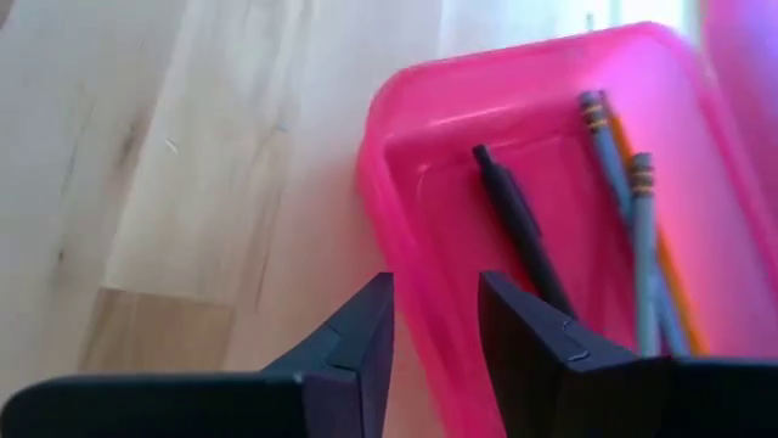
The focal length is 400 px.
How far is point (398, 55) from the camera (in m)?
0.16
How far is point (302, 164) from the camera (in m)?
0.14
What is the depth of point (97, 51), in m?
0.12
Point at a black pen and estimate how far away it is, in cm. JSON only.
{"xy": [517, 225], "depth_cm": 15.0}
